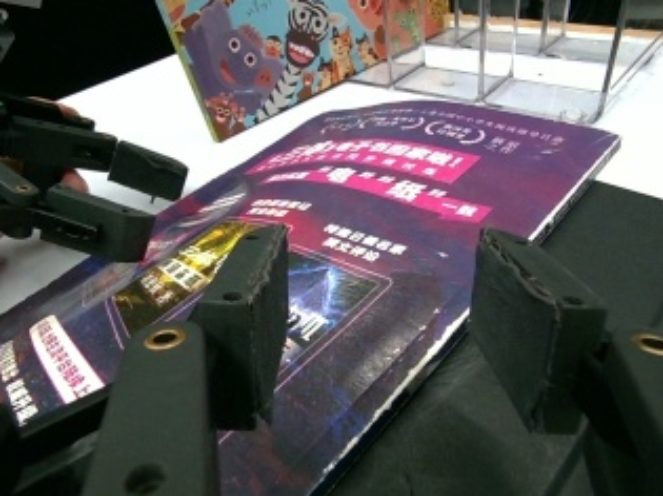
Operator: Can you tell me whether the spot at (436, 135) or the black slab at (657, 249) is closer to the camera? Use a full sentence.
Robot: Comparing the spot at (436, 135) with the black slab at (657, 249), the nearer to the camera is the black slab at (657, 249).
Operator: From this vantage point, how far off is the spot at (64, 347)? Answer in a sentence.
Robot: The camera's distance to the spot at (64, 347) comes out to 16.6 centimeters.
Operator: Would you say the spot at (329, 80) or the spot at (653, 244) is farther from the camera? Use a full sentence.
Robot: In terms of distance to the camera, between the spot at (329, 80) and the spot at (653, 244) the larger belongs to the spot at (329, 80).
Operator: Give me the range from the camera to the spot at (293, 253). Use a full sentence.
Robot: The picture puts the spot at (293, 253) at a depth of 16.5 centimeters.
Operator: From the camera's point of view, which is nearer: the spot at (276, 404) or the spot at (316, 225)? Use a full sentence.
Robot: Of the spot at (276, 404) and the spot at (316, 225), the shallower in depth is the spot at (276, 404).
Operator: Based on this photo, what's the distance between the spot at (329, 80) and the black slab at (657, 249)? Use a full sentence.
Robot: The Euclidean distance from the spot at (329, 80) to the black slab at (657, 249) measures 29.8 centimeters.
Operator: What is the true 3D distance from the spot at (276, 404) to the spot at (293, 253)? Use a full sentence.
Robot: A straight line from the spot at (276, 404) to the spot at (293, 253) would be 6.1 centimeters long.
